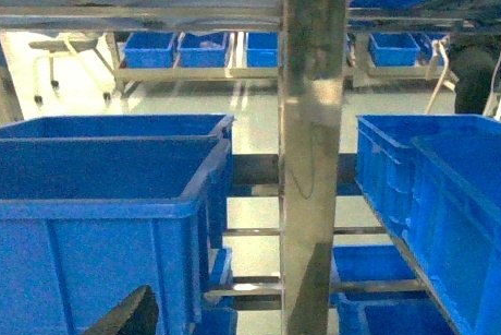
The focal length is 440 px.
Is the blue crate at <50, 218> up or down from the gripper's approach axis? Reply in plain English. For pointing at the blue crate at <50, 218>, the required vertical shift in the end effector's frame is down.
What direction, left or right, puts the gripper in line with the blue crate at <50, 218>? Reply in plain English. Relative to the end effector, the blue crate at <50, 218> falls on the left.
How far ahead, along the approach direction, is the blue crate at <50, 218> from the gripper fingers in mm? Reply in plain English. Moving straight along its axis, the tool tip reaches the level of the blue crate at <50, 218> after 271 millimetres.
